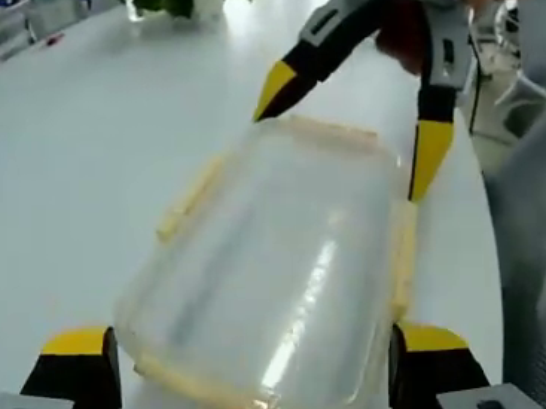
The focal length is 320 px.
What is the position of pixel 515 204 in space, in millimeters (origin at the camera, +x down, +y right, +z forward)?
(5, 237, 242)

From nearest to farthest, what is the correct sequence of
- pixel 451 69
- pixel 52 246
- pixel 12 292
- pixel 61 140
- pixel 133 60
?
pixel 451 69
pixel 12 292
pixel 52 246
pixel 61 140
pixel 133 60

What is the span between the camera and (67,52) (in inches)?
23.15

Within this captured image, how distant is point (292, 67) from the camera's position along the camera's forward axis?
0.20 metres

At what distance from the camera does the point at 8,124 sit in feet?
1.17

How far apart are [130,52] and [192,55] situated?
15.2cm

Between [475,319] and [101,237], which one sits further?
[101,237]

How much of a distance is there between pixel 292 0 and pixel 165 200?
90.9 centimetres

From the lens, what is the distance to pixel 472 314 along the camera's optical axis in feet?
0.60

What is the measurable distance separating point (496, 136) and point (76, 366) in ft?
7.36

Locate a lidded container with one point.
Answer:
(275, 269)

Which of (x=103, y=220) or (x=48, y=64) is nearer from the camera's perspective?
(x=103, y=220)

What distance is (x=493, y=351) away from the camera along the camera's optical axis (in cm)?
16.1

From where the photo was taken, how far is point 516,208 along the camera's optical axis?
239mm

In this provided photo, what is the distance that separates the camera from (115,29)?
70.1 cm

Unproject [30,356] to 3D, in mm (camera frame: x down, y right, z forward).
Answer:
(107, -160, 148)

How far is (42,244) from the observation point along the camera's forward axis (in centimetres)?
21.3

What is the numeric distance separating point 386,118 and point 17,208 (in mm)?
420
